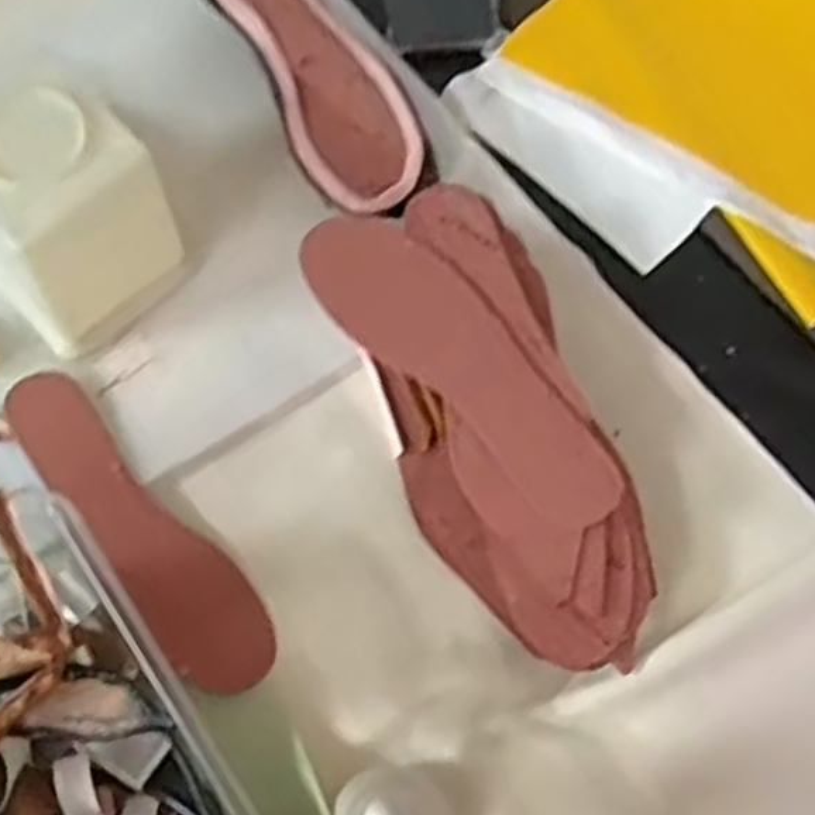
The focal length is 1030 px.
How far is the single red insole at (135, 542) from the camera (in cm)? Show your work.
Opposite edges: (35, 373), (254, 687)
Real size ≈ 23.2 cm
Apparent size = √((254 - 35)² + (687 - 373)²) = 383 px
Depth = focal length × real size / apparent size = 1030 × 23.2 / 383 = 62.4 cm
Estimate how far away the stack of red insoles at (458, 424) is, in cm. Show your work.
Opposite edges: (409, 201), (626, 671)
Real size ≈ 30.1 cm
Apparent size = √((626 - 409)² + (671 - 201)²) = 518 px
Depth = focal length × real size / apparent size = 1030 × 30.1 / 518 = 59.9 cm
